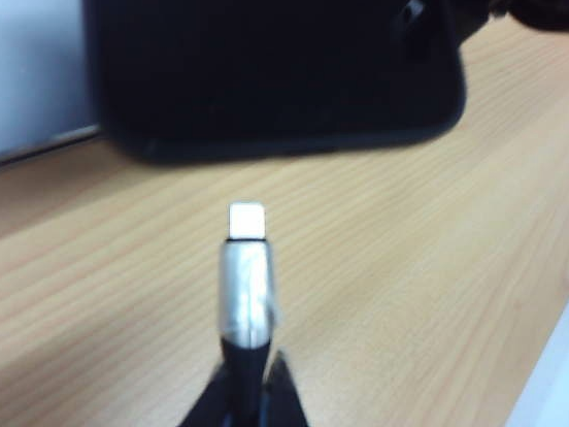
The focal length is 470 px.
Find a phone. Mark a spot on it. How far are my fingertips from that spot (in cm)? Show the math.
Where the fingertips would meet: at (253, 368), depth ≈ 9.5 cm
Phone: at (271, 46), depth ≈ 9.1 cm
Ahead = object depth - fingertip depth = 9.1 - 9.5 = -0.4 cm
Right of the fingertips ≈ 0.4 cm
Down from the fingertips ≈ -6.4 cm
Straight-line distance = √(ahead² + right² + down²) = √((-0.4)² + 0.4² + (-6.4)²) = 6.4 cm
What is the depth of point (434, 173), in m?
0.29
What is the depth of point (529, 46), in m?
0.47
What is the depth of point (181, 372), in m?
0.16
